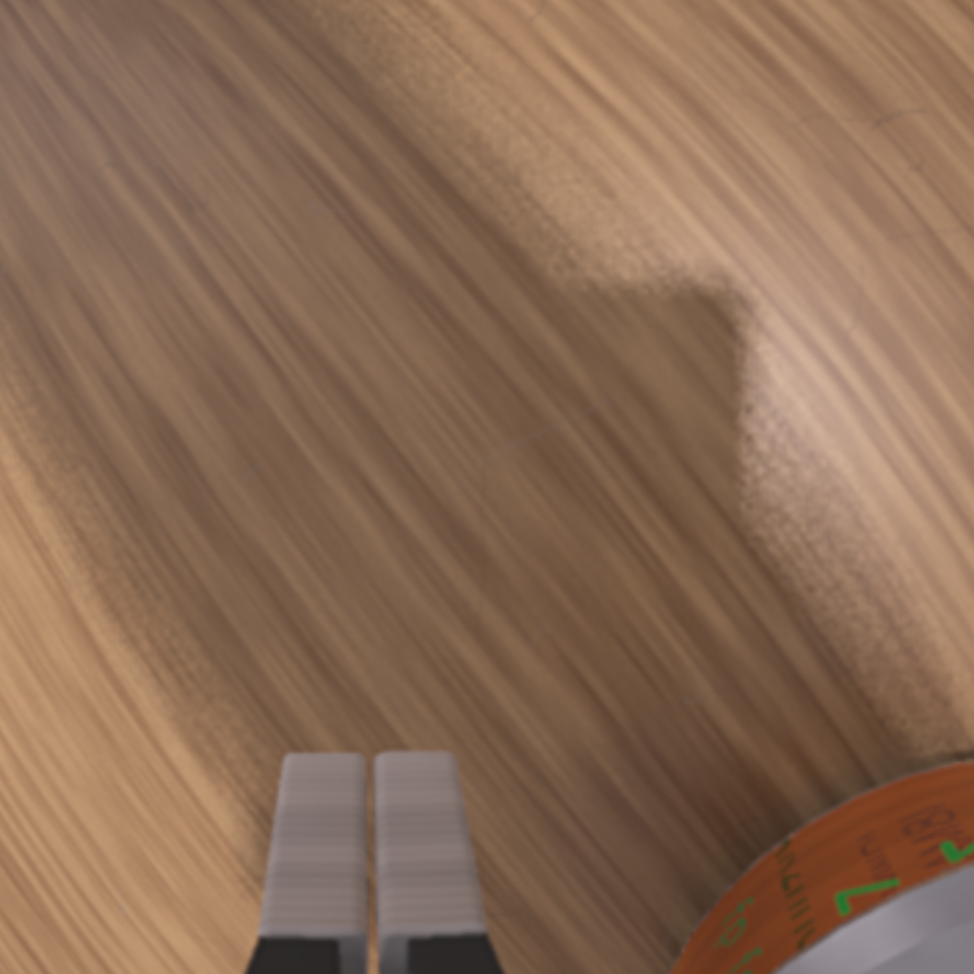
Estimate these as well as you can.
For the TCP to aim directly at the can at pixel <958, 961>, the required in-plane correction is 6.0cm to the right and 1.0cm down.
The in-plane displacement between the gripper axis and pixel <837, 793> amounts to 6.3cm to the right and 1.2cm down.
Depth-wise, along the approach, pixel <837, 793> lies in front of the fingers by 0.6cm.
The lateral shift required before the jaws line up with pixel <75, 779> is 5.2cm to the left.
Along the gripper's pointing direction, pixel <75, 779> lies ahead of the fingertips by 4.3cm.
